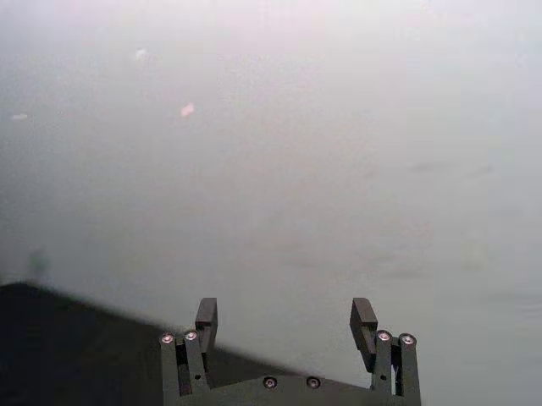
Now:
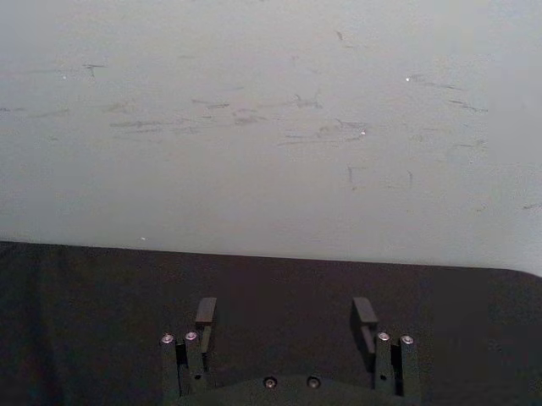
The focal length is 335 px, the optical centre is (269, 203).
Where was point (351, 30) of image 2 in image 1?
[532, 209]
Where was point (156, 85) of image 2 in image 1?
[328, 234]
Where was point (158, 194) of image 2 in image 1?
[315, 322]
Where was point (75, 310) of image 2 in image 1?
out of view
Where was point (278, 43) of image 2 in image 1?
[448, 213]
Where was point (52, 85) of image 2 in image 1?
[246, 224]
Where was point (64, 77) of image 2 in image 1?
[256, 219]
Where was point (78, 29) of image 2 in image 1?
[274, 187]
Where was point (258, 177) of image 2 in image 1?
[416, 327]
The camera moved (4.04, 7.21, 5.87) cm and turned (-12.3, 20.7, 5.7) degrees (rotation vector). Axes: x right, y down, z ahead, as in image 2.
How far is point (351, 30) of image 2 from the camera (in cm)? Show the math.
Match in image 1: (532, 209)
Lens distortion: small
With the camera's turn undone = (532, 209) rotated by (12.3, -20.7, -5.7) degrees = (374, 124)
Parallax in y = 124 - 30 = 94 px
Pixels from centre = 124 - 203 = -79 px
Depth = (focal length * move down - pixels from centre * move ahead) / parallax = (335 * 7.21 - (-79) * 5.87) / 94 = (2415.35 - (-463.73)) / 94 = 2879.08 / 94 = 30.6 cm
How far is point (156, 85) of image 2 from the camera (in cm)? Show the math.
Match in image 1: (328, 234)
Lens distortion: small
With the camera's turn undone = (328, 234) rotated by (12.3, -20.7, -5.7) degrees = (205, 161)
Parallax in y = 161 - 85 = 76 px
Pixels from centre = 161 - 203 = -42 px
Depth = (focal length * move down - pixels from centre * move ahead) / parallax = (335 * 7.21 - (-42) * 5.87) / 76 = (2415.35 - (-246.54)) / 76 = 2661.89 / 76 = 35.0 cm
